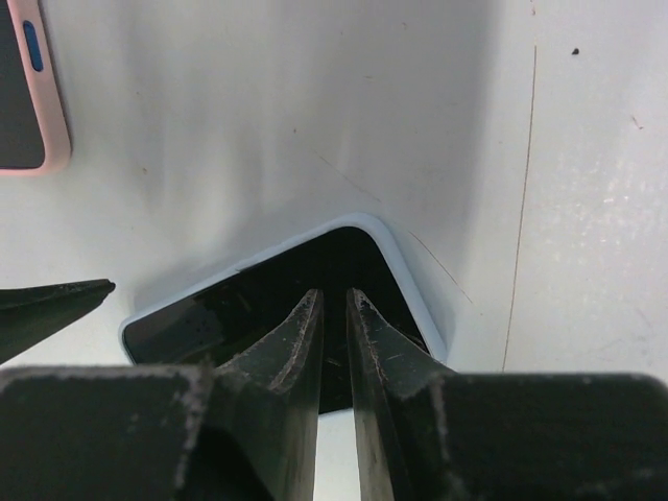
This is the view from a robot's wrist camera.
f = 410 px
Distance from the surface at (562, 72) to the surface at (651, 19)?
2.3 centimeters
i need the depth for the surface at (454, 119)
13.3 centimeters
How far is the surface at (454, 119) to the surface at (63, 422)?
13.0 centimeters
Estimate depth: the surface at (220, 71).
15.7 centimeters
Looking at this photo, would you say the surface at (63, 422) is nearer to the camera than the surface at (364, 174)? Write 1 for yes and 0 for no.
1
